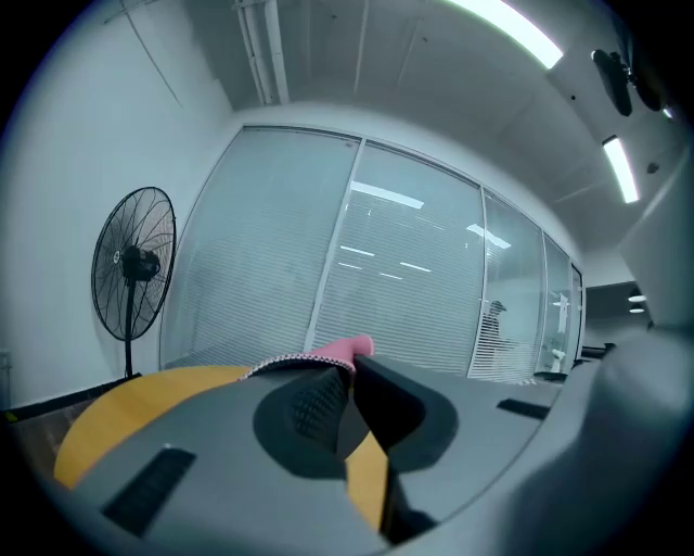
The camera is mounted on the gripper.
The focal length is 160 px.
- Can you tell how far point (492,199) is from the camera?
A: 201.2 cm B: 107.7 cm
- B
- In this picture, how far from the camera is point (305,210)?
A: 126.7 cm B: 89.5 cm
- B
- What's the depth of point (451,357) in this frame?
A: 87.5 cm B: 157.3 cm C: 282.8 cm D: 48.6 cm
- A
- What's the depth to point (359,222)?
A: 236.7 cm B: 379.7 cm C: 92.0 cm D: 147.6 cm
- C
